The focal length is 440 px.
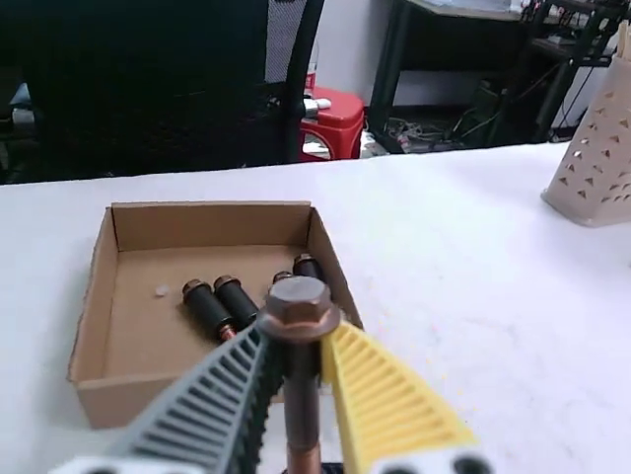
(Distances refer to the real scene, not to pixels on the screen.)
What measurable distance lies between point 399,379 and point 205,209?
0.285m

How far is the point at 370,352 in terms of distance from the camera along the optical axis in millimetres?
104

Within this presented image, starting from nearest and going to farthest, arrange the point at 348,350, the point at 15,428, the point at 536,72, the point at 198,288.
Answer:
the point at 348,350
the point at 15,428
the point at 198,288
the point at 536,72

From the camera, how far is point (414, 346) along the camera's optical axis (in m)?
0.348

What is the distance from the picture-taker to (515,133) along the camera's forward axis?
192.4cm

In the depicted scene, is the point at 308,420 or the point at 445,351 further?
the point at 445,351

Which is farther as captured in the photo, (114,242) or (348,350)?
(114,242)

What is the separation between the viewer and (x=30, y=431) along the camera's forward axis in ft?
0.749

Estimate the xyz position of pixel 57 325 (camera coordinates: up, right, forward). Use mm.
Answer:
(-56, -164, 286)

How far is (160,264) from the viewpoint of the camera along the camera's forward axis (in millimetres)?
349

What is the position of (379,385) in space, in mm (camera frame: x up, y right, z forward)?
(-31, 14, 95)

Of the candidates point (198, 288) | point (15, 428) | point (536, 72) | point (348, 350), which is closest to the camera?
point (348, 350)

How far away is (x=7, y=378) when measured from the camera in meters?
0.247

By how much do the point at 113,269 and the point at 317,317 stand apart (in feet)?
0.840

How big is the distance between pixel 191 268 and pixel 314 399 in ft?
0.831

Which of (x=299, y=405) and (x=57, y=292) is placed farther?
(x=57, y=292)

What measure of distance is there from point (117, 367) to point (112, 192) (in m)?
0.202

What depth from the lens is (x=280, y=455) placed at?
25.2 cm

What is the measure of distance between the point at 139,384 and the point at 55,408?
6.0 centimetres

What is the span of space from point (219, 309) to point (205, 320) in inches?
0.45

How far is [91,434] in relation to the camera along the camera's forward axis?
23.7 centimetres

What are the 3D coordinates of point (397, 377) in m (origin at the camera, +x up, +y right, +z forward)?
(-0.030, 0.018, 0.096)

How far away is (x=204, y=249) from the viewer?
1.231 ft
